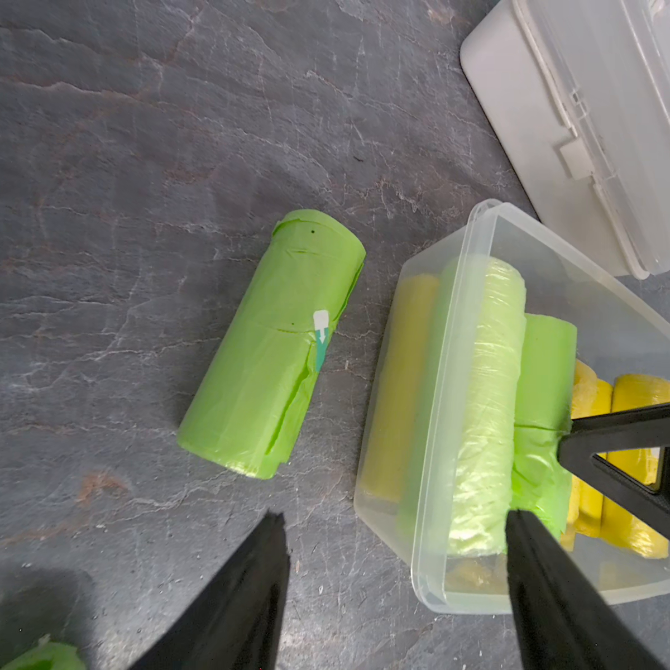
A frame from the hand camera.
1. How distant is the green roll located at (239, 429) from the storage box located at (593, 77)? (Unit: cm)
They're about 32.5 cm apart.
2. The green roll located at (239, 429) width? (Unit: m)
Somewhere near 0.047 m.
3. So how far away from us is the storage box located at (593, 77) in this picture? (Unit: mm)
About 278 mm from the camera.
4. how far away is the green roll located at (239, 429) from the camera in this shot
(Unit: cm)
Somewhere near 16.4 cm.
